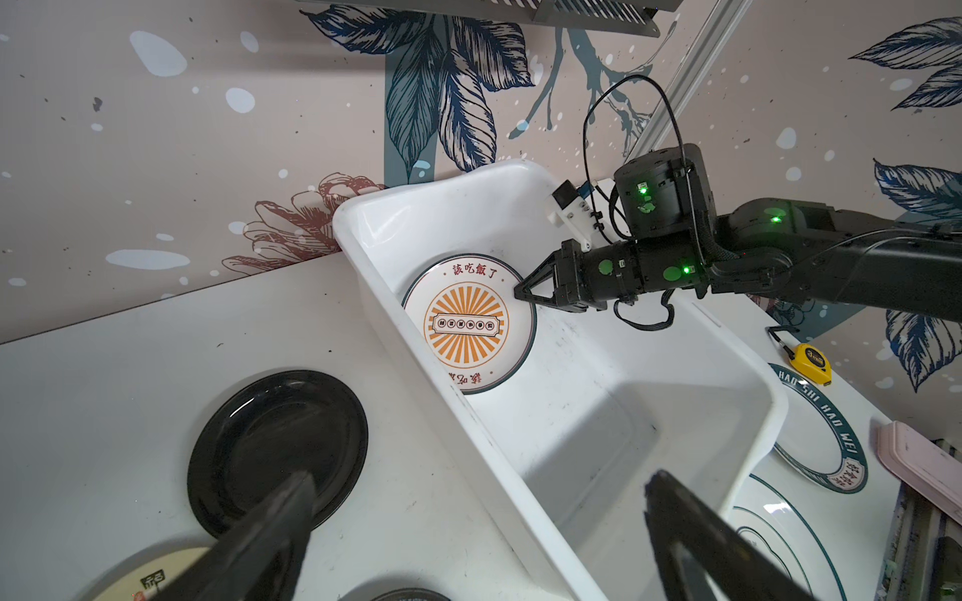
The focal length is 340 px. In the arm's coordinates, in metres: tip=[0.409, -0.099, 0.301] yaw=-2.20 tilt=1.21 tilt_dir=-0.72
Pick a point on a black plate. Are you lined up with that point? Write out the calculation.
Black plate: at (292, 424)
Where the gripper would land if lowered straight down: (407, 581)
Error right in the picture ≈ -0.132 m
Error up in the picture ≈ 0.117 m
Picture right, in the arm's axes = (cos(yaw), sin(yaw)) = (cos(-2.20), sin(-2.20)) = (-0.589, -0.808)
Picture up, in the arm's axes = (-sin(yaw), cos(yaw)) = (0.808, -0.589)
Move = error right × picture right + error up × picture up = -0.132 × (-0.589, -0.808) + 0.117 × (0.808, -0.589) = (0.172, 0.038) m
Goal = tip + move = (0.409, -0.099) + (0.172, 0.038) = (0.581, -0.061) m
Length of the move = √(0.172² + 0.038²) = 0.176 m
Lined up (within 0.02 m)? 0.176 ≥ 0.02, so no
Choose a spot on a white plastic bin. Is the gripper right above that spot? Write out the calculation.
White plastic bin: at (619, 403)
Where the gripper would land if lowered straight down: (407, 581)
Error right in the picture ≈ 0.264 m
Error up in the picture ≈ 0.177 m
Picture right, in the arm's axes = (cos(yaw), sin(yaw)) = (cos(-2.20), sin(-2.20)) = (-0.589, -0.808)
Picture up, in the arm's axes = (-sin(yaw), cos(yaw)) = (0.808, -0.589)
Move = error right × picture right + error up × picture up = 0.264 × (-0.589, -0.808) + 0.177 × (0.808, -0.589) = (-0.012, -0.318) m
Goal = tip + move = (0.409, -0.099) + (-0.012, -0.318) = (0.397, -0.417) m
Length of the move = √((-0.012)² + (-0.318)²) = 0.318 m
Lined up (within 0.02 m)? 0.318 ≥ 0.02, so no
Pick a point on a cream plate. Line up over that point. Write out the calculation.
Cream plate: at (462, 305)
Where the gripper would land if lowered straight down: (407, 581)
Error right in the picture ≈ 0.038 m
Error up in the picture ≈ 0.272 m
Picture right, in the arm's axes = (cos(yaw), sin(yaw)) = (cos(-2.20), sin(-2.20)) = (-0.589, -0.808)
Picture up, in the arm's axes = (-sin(yaw), cos(yaw)) = (0.808, -0.589)
Move = error right × picture right + error up × picture up = 0.038 × (-0.589, -0.808) + 0.272 × (0.808, -0.589) = (0.197, -0.191) m
Goal = tip + move = (0.409, -0.099) + (0.197, -0.191) = (0.606, -0.290) m
Length of the move = √(0.197² + (-0.191)²) = 0.274 m
Lined up before the move (within 0.02 m)? 0.274 ≥ 0.02, so no
